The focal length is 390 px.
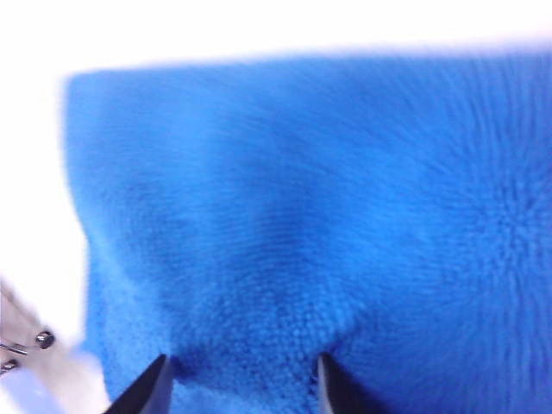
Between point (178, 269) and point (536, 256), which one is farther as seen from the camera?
point (178, 269)

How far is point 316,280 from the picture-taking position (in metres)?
0.105

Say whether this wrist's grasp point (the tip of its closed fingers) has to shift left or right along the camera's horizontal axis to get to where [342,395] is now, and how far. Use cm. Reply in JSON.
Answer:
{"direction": "right", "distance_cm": 2.2}

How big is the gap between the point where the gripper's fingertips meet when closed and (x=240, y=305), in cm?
1.8

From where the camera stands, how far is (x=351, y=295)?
10.1cm

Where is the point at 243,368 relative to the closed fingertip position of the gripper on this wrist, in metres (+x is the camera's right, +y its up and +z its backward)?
(-0.002, -0.009, -0.016)

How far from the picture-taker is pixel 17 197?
7.72 inches

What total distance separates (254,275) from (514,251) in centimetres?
6.4

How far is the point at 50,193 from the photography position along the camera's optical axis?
18.3 cm

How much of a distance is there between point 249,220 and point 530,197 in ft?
0.226

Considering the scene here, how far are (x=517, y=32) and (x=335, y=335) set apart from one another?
0.084m

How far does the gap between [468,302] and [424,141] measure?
1.55 inches

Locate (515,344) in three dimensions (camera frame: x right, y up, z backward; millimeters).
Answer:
(53, -31, -89)

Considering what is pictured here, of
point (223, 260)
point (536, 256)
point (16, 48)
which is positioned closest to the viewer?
point (536, 256)

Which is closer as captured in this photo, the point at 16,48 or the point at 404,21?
the point at 404,21

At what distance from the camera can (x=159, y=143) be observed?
12.5 cm

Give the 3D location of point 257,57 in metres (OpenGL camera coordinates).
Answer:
(-0.007, 0.043, -0.115)

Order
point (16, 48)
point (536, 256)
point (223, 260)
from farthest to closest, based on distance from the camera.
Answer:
point (16, 48), point (223, 260), point (536, 256)

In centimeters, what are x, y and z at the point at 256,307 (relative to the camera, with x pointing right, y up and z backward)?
(-0.7, -2.8, -11.0)

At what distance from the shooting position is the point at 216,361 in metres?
0.114

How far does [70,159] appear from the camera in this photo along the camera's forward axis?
0.144m

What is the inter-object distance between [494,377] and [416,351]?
0.058 ft

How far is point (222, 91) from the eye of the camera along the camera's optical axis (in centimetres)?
11.7

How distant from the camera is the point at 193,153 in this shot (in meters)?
0.119

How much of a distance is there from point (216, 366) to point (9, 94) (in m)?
0.158
